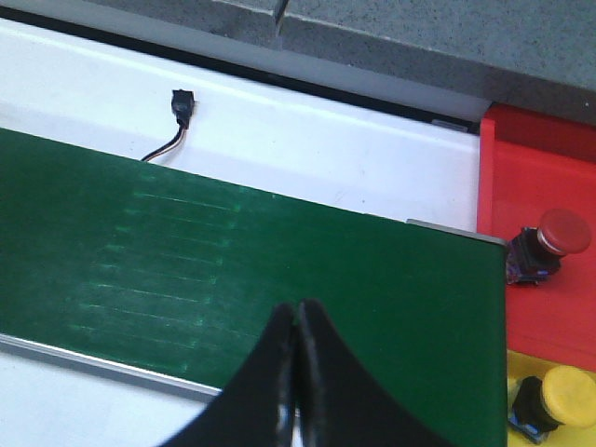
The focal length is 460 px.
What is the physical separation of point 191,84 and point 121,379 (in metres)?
0.302

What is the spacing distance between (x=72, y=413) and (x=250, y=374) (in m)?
0.308

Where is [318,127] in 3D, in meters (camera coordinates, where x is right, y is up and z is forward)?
(0.025, 0.089, 0.477)

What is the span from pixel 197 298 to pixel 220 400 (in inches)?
9.45

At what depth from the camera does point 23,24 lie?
513 millimetres

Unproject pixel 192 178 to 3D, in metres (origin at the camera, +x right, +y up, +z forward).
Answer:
(-0.078, 0.026, 0.349)

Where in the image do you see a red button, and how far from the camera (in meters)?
(563, 232), 0.344 meters

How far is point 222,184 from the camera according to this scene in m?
0.349

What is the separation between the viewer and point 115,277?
307 mm

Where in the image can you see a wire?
[179,104]

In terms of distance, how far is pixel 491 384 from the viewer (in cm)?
29.5

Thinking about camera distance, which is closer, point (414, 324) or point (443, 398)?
point (443, 398)

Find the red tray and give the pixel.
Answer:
(530,157)

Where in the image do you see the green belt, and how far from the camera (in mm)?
[279, 251], 327 mm

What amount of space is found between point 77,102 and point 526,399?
47.1cm

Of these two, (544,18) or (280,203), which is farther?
(544,18)

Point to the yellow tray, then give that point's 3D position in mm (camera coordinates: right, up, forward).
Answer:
[524,363], at (173, -114, 349)

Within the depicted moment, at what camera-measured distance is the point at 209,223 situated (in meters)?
0.333

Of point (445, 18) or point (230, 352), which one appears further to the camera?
point (445, 18)

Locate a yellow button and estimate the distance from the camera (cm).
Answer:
(569, 393), 28.8 cm

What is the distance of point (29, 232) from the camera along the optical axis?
1.037ft

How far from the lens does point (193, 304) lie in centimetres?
30.3

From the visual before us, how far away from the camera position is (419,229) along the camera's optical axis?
1.133 feet
